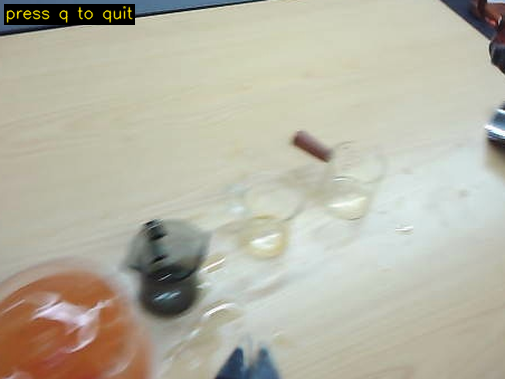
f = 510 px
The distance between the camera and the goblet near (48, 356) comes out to 21.1 centimeters.
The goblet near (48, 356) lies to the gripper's left.
